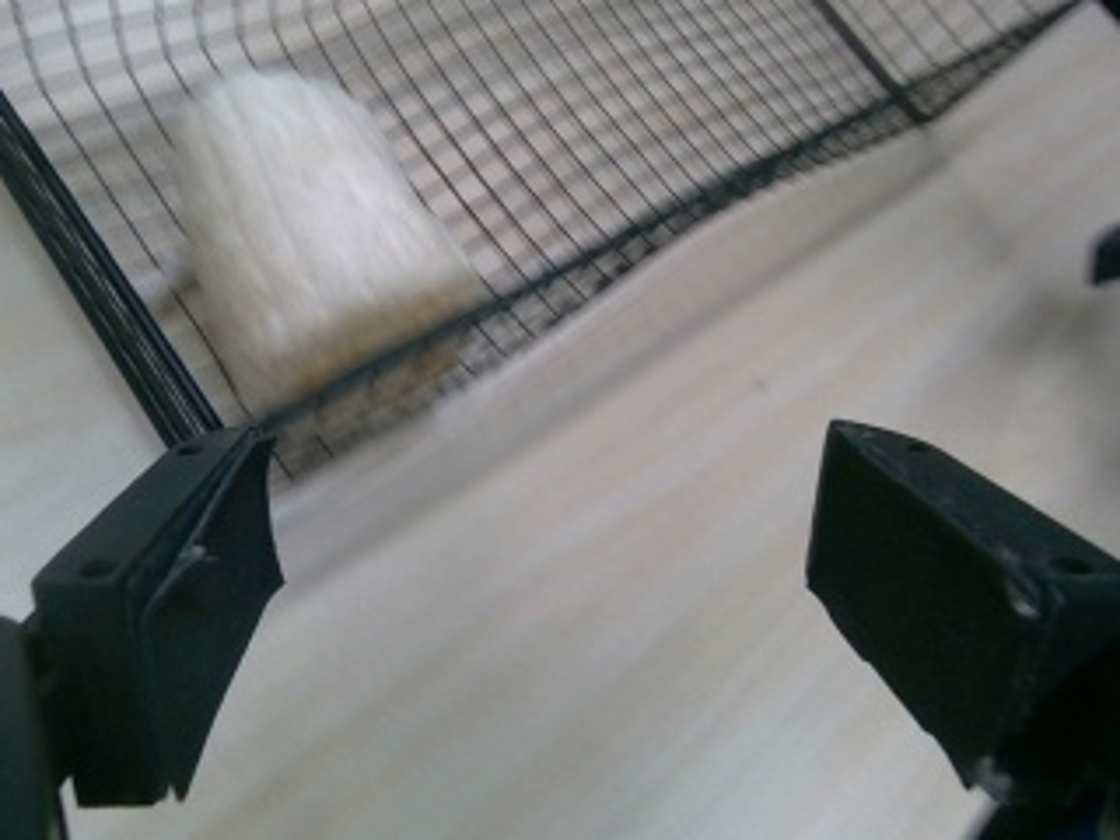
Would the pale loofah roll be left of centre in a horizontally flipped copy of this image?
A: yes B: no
B
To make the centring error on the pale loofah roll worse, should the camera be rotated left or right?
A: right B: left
A
